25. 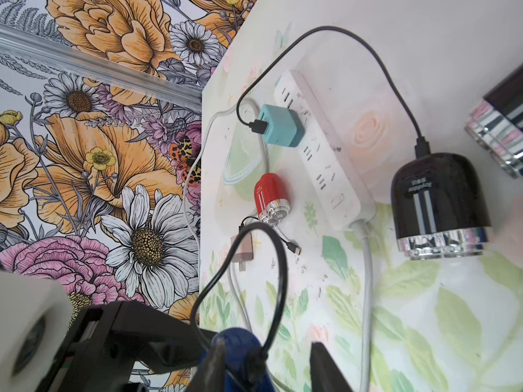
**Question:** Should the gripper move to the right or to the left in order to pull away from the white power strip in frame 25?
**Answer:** left

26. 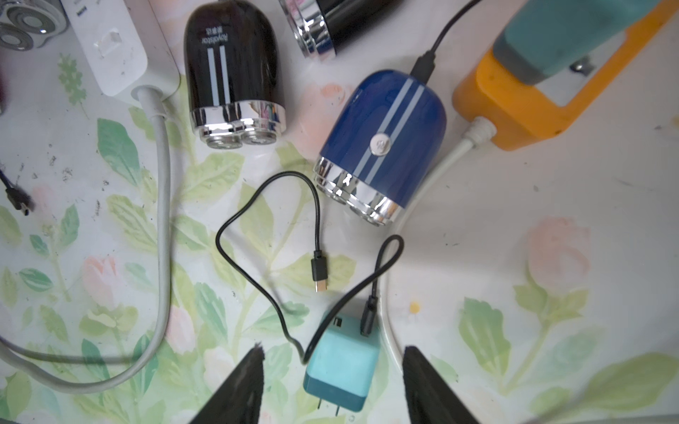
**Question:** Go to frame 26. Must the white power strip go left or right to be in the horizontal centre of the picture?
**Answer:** right

